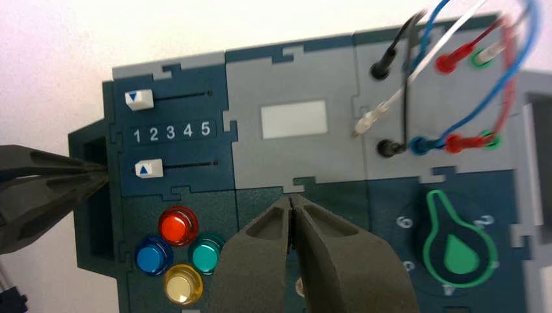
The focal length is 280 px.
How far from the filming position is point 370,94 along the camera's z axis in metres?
0.211

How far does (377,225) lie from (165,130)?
7.45 inches

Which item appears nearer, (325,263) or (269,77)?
(325,263)

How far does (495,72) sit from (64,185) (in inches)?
12.77

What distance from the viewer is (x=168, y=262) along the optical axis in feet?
0.763

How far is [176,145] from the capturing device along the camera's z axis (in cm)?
23.4

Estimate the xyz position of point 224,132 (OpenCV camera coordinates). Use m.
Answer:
(-0.041, -0.019, 0.228)

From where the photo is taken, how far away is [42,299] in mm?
356

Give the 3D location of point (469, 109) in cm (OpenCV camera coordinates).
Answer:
(14.3, -3.4, 20.1)

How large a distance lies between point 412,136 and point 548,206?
4.28 inches

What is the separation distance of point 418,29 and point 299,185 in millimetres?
148

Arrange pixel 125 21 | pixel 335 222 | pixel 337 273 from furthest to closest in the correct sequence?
pixel 125 21 → pixel 335 222 → pixel 337 273

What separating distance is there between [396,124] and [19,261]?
0.482 m

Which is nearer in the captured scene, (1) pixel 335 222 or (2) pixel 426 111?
(1) pixel 335 222

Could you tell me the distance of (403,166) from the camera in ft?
0.680

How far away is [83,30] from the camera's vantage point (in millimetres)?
351

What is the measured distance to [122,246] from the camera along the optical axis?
241mm

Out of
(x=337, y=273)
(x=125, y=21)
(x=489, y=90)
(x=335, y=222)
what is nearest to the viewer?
(x=337, y=273)

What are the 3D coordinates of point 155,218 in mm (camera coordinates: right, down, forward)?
(-102, 55, 237)

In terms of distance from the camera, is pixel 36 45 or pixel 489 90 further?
pixel 36 45

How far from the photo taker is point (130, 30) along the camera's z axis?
341mm

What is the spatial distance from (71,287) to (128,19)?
1.136 feet

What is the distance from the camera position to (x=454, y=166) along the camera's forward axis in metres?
0.202
